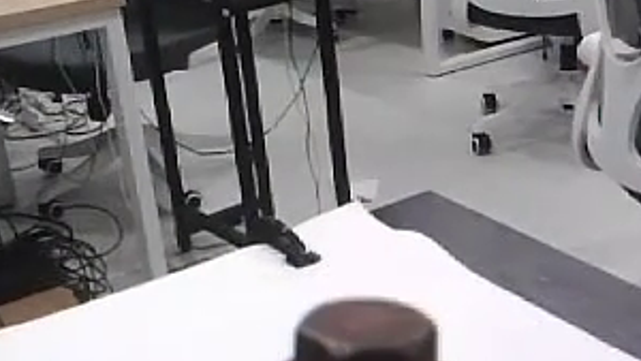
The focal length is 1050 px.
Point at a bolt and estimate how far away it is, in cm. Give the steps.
Position in the image: (360, 347)
Endpoints: (295, 351), (436, 351)
Size in pixels = 436 - 295 = 141 px
Actual size: about 1.4 cm
Depth = focal length * actual size / size in pixels = 1050 * 1.4 / 141 = 10.4 cm
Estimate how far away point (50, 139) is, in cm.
321.5
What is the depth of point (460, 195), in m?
2.771
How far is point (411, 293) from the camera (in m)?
0.712
